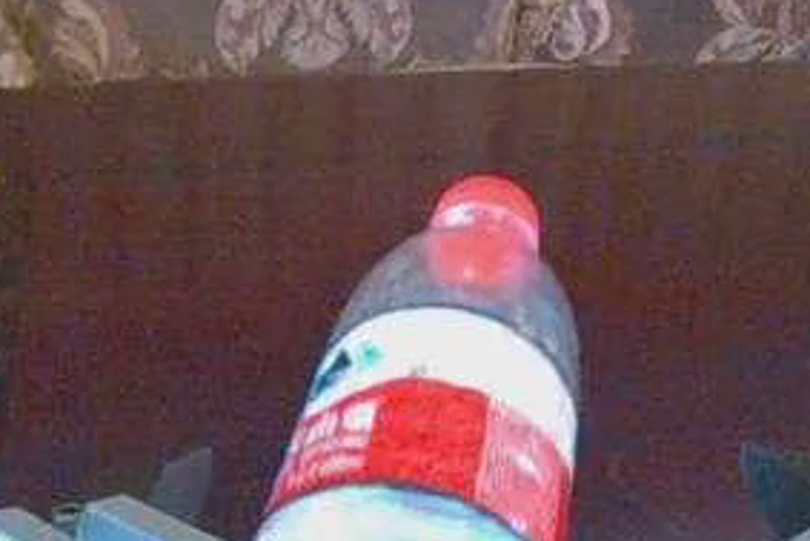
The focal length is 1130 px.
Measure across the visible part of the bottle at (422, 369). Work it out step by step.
Physical span ~ 5.9 cm
Opposite edges: (319, 369), (576, 369)
Apparent span = 576 - 319 = 257 px
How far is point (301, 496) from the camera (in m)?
0.22
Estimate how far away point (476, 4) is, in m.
1.46
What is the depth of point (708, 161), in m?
0.45
